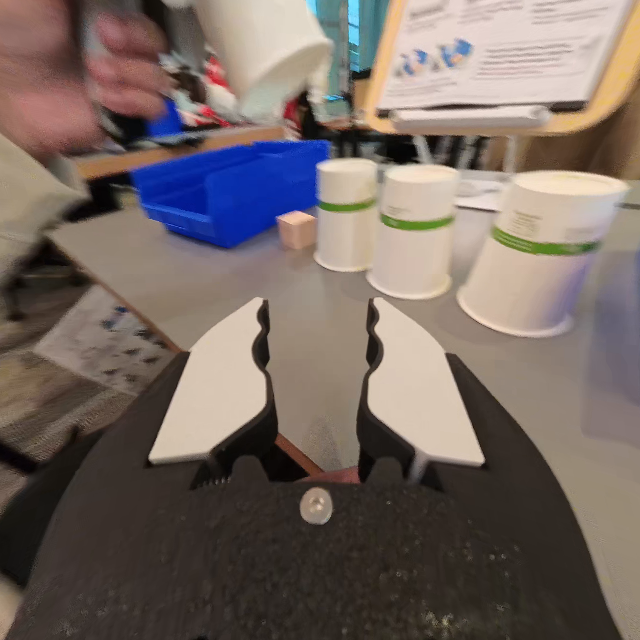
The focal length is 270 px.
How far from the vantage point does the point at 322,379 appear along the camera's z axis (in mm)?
211

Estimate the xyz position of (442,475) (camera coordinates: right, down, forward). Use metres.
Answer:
(0.026, 0.033, 0.058)

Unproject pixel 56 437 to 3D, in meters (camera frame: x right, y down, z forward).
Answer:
(-1.004, 0.448, 1.021)

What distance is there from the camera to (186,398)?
74 mm

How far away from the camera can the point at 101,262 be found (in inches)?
16.46

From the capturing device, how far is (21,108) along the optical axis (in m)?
0.174

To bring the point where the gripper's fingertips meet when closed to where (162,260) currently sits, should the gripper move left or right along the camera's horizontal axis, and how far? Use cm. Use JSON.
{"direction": "left", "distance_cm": 23.8}

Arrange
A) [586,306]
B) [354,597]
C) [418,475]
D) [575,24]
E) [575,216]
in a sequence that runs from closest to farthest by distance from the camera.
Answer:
[354,597]
[418,475]
[575,216]
[586,306]
[575,24]

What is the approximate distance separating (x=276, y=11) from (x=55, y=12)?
0.130 meters

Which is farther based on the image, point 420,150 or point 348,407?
point 420,150

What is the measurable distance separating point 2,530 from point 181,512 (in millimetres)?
411

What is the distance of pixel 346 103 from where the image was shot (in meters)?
3.896

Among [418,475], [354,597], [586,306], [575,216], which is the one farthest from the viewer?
[586,306]

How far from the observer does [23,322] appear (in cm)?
162.1

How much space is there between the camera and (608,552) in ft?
0.400

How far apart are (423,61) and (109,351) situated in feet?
2.943

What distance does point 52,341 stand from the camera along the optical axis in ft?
2.061

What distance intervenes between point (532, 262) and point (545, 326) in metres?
0.061

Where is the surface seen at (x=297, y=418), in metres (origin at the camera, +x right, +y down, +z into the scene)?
(-0.016, 0.069, 0.187)

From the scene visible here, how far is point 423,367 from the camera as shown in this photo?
86 millimetres

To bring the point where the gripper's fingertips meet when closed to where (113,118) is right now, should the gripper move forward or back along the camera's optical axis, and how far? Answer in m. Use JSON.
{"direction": "forward", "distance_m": 0.052}

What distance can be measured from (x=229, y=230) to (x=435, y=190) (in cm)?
29.3

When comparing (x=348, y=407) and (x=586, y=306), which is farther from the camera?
(x=586, y=306)

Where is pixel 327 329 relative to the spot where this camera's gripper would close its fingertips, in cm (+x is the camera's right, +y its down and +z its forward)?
(0.8, 1.8, 11.2)

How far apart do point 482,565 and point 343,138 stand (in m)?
3.279

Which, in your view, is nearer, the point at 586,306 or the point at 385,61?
the point at 586,306

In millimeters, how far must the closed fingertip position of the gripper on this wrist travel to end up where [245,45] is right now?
184
